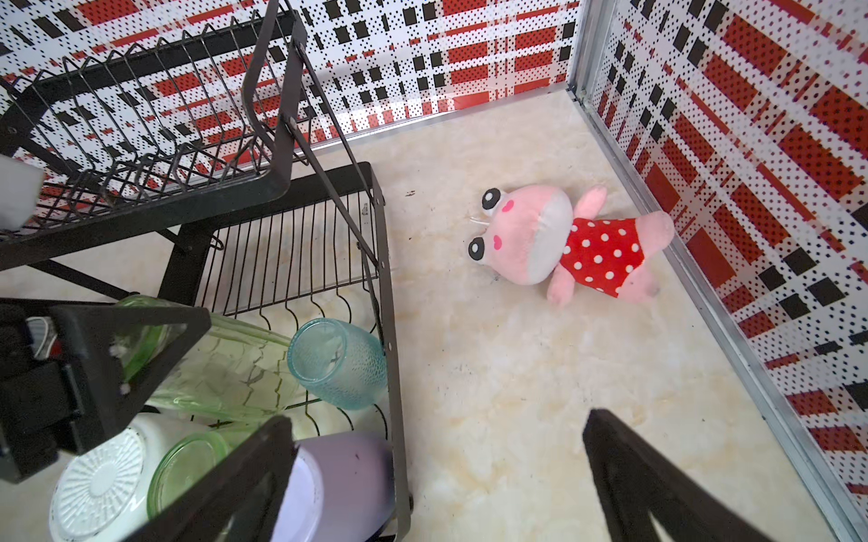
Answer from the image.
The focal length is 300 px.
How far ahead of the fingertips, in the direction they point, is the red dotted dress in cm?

23.4 cm

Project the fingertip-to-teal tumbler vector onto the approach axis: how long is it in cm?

13.7 cm

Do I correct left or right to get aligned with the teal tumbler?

left

